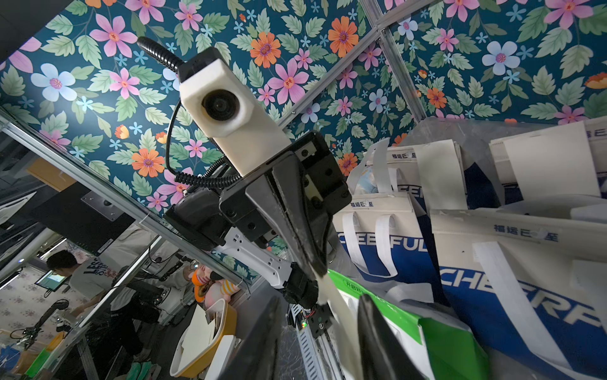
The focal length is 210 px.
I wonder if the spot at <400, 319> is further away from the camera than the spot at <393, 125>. nope
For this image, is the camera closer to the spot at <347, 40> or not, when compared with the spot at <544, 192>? nope
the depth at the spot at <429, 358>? 231 mm
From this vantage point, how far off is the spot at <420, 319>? 224 mm
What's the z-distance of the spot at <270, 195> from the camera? 149 mm
